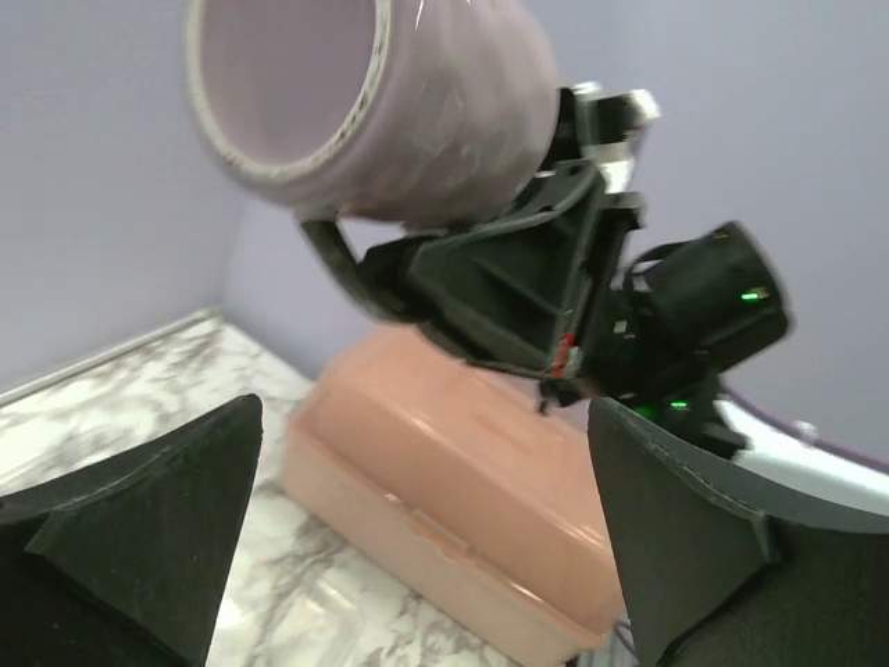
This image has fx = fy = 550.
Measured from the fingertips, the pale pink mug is 7.8cm away.
